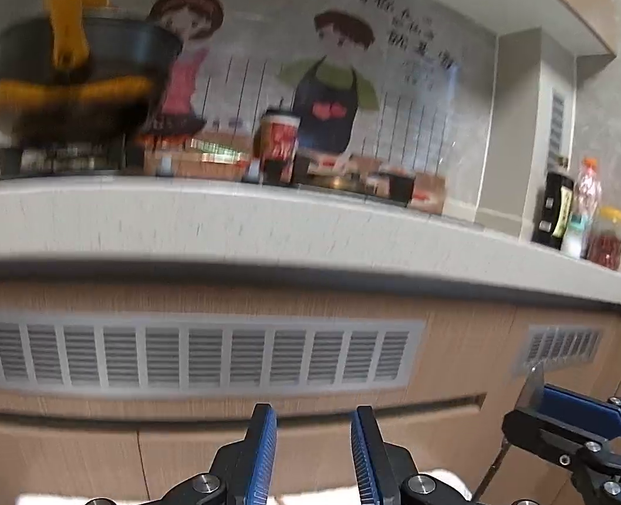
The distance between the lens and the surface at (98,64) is 34.0 centimetres.
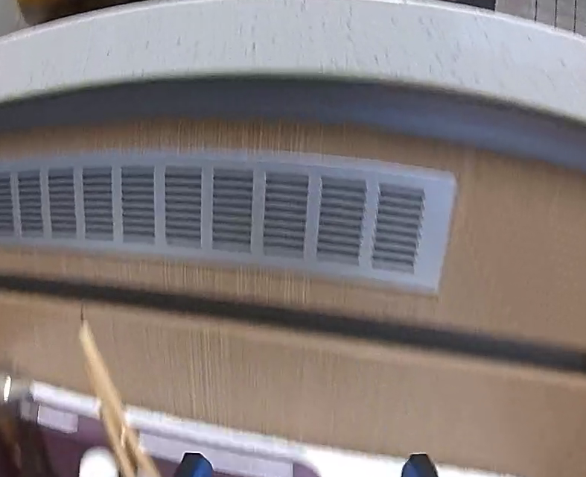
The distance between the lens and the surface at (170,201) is 32.3 centimetres.
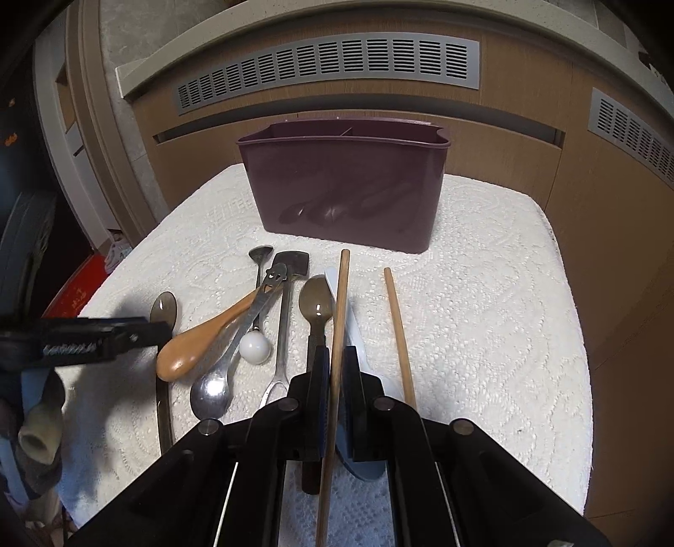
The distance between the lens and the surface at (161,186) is 59.6 centimetres.
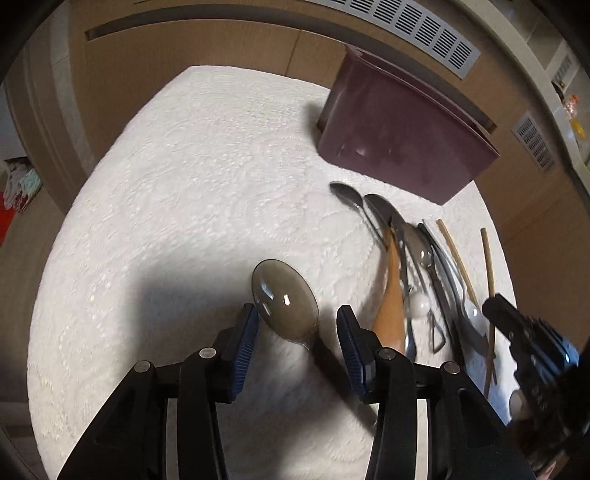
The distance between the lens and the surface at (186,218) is 13.8 centimetres.
